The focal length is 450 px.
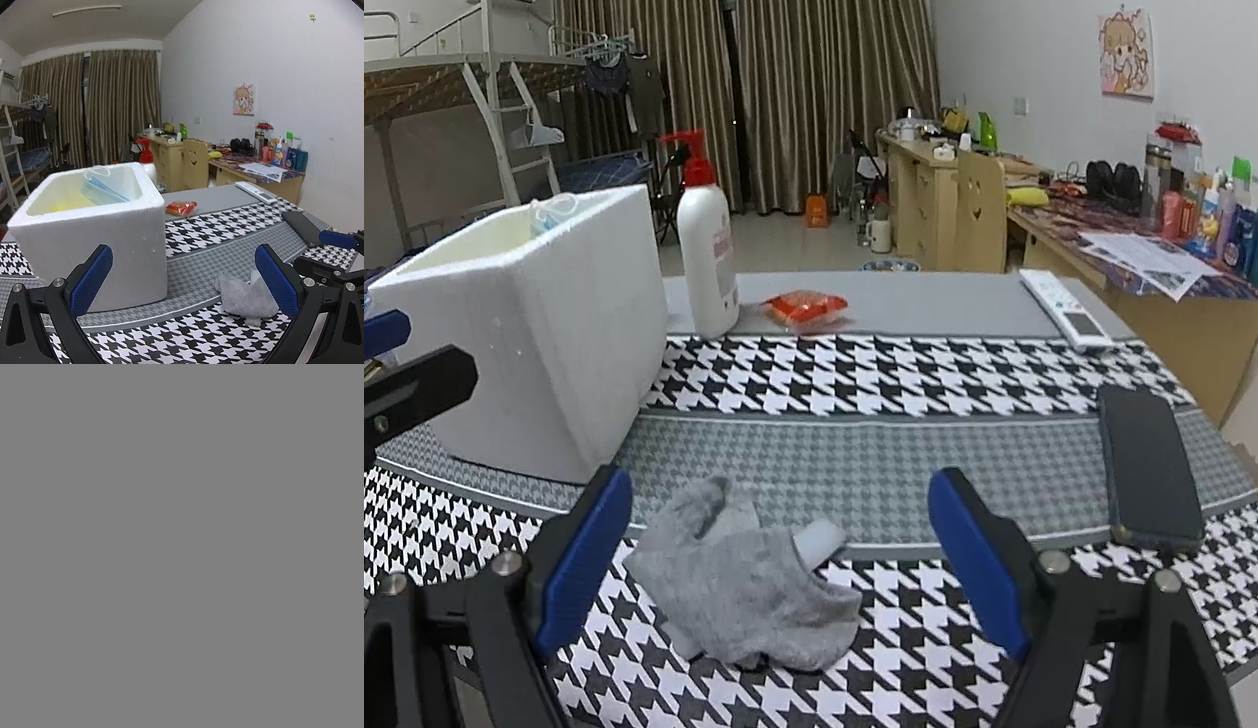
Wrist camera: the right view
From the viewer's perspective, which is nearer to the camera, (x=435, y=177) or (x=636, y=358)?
(x=636, y=358)

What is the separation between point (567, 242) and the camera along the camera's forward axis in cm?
22.2

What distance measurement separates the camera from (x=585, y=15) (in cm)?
270.9

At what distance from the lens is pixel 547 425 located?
23.4 cm

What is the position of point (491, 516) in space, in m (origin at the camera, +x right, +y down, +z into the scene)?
(-0.218, 0.108, 0.236)

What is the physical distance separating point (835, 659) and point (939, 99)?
12.873 feet

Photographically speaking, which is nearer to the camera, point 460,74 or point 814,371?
point 814,371

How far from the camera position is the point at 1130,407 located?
11.55 inches

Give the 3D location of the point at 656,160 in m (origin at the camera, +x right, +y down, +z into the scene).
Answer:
(-1.347, -1.803, 3.463)

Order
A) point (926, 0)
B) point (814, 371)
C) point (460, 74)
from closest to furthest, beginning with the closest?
point (814, 371), point (460, 74), point (926, 0)

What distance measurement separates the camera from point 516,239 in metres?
0.331

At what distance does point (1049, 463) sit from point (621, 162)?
3.799m

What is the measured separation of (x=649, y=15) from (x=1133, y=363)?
4.191m

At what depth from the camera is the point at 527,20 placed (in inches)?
93.71

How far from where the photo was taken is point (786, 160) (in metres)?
3.478

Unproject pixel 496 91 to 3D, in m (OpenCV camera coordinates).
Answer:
(-1.435, -1.263, 1.375)

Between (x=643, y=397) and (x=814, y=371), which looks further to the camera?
(x=814, y=371)

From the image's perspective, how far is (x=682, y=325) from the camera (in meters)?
0.458

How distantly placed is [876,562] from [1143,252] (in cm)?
81.9

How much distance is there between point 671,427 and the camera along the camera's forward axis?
32.0 centimetres

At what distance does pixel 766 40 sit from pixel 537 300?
381.3 centimetres

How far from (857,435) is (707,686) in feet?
0.635

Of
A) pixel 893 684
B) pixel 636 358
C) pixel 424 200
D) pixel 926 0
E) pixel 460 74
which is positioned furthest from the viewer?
pixel 926 0
